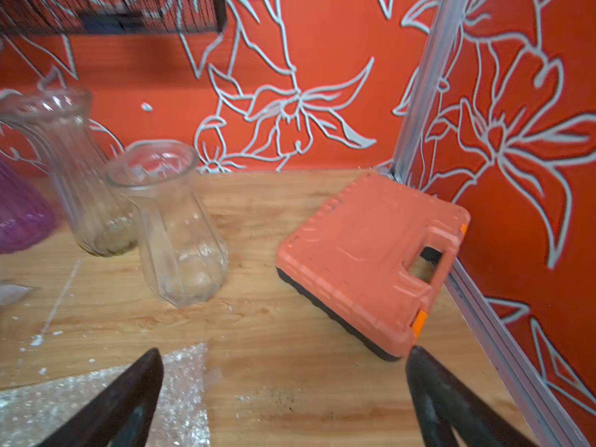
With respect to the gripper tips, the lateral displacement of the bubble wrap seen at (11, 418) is 11 inches left.
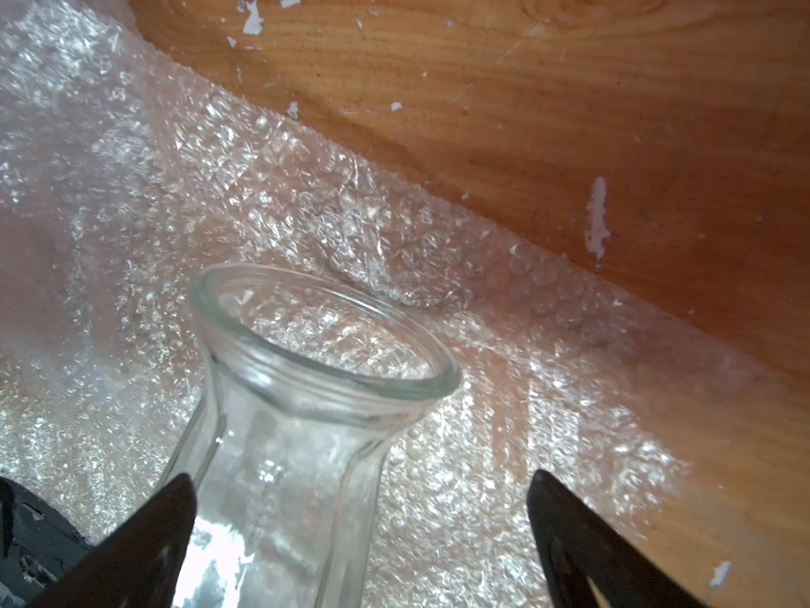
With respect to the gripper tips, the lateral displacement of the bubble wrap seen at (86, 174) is 7 inches left.
